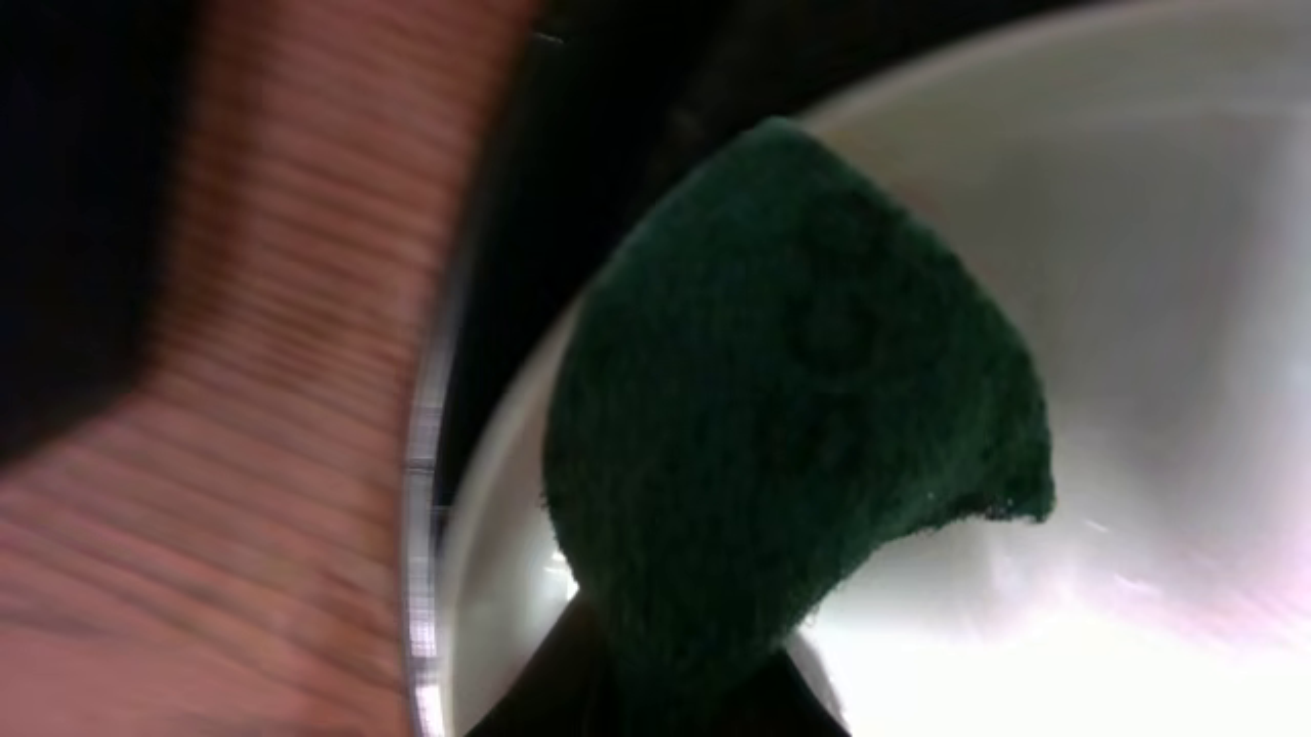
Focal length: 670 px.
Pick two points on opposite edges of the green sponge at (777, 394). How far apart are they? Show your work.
True span ~ 5.5 cm
Opposite edges: (554, 525), (971, 281)
Span in pixels = sqrt((971 - 554)**2 + (525 - 281)**2) = 483 px
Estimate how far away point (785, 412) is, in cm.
6.8
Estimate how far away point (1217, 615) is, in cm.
10.3
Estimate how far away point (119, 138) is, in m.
0.10
